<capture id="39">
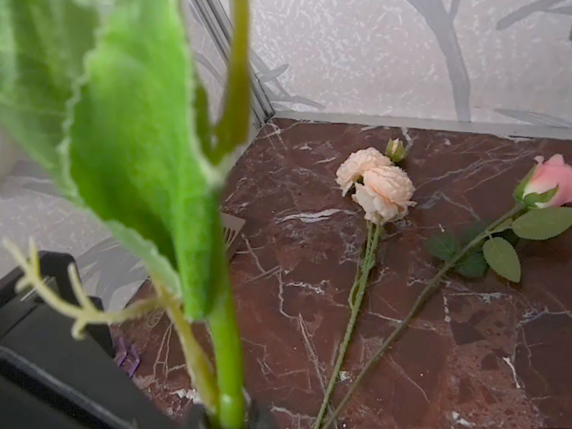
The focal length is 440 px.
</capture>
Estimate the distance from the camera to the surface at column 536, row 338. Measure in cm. About 46.2 cm.
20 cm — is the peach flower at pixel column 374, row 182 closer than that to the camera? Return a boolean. False
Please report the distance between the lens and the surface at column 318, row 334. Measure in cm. About 54.5 cm.
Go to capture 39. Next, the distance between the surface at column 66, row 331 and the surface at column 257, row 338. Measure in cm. About 46.8 cm.
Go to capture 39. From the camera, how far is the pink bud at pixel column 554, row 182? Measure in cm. About 50.1 cm.
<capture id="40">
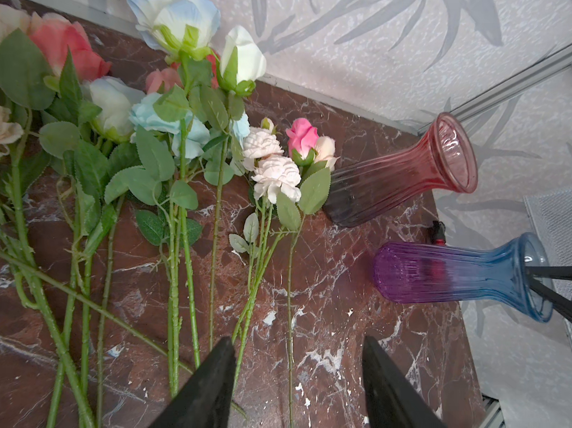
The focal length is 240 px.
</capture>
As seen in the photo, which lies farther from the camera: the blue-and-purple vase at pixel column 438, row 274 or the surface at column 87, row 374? The blue-and-purple vase at pixel column 438, row 274.
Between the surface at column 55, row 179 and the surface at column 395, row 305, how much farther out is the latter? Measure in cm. About 22.7 cm.
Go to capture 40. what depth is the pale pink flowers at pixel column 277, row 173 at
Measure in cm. About 33.1 cm.
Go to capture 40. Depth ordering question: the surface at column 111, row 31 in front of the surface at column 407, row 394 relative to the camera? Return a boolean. False
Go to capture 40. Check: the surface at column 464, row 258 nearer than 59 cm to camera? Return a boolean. True
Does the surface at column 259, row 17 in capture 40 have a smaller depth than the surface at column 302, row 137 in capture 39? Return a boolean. True
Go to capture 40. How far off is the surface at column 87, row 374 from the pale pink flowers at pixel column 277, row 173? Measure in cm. About 27.2 cm.
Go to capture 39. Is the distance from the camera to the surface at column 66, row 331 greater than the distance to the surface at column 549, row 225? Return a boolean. False
